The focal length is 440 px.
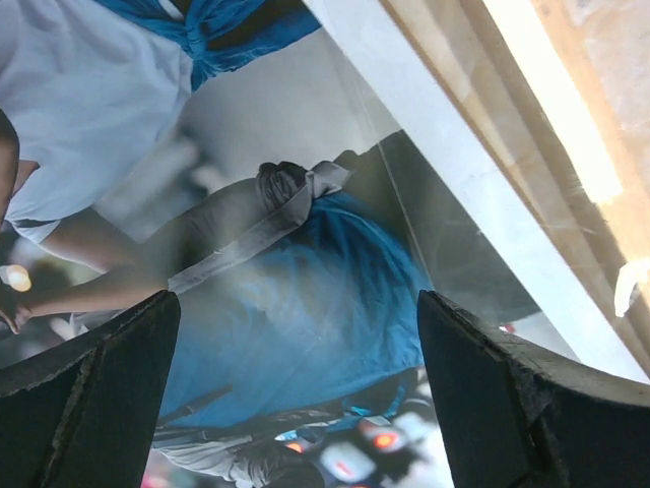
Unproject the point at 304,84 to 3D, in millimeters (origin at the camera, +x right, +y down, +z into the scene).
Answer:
(-7, -48, 134)

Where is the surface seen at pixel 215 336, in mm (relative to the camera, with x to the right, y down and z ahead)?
(-43, 36, 168)

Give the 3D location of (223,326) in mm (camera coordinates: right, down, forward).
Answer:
(-39, 32, 166)

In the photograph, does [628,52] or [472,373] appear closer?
[472,373]

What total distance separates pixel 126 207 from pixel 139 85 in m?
0.041

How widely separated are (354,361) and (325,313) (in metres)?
0.025

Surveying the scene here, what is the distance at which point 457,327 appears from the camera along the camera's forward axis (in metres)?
0.113

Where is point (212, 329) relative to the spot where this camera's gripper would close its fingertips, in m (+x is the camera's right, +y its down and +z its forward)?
(-0.034, 0.014, 0.018)

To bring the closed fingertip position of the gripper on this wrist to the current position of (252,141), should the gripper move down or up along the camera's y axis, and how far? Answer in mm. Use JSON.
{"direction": "up", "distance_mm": 52}

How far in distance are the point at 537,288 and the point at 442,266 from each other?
0.037 m

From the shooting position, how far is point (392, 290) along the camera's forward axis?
0.164m

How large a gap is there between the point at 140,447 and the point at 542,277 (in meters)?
0.144

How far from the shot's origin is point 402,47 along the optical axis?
131mm

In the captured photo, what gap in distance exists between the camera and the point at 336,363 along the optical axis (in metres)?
0.175

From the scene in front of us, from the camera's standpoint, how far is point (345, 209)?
150 millimetres

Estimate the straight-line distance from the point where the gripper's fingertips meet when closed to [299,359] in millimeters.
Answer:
36

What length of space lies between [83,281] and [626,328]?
0.678ft

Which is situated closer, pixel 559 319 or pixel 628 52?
pixel 628 52

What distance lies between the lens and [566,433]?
6.9 centimetres

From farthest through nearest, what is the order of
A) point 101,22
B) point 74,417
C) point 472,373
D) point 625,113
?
point 625,113, point 101,22, point 472,373, point 74,417

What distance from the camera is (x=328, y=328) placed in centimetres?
16.9

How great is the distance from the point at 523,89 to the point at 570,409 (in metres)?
0.107

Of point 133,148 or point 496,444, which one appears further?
point 133,148

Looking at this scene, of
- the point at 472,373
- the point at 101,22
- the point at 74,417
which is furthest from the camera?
the point at 101,22

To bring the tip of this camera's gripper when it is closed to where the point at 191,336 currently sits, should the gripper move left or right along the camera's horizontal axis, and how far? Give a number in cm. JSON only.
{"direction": "left", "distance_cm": 4.2}

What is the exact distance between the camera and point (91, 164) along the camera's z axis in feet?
0.456

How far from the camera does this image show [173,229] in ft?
0.490
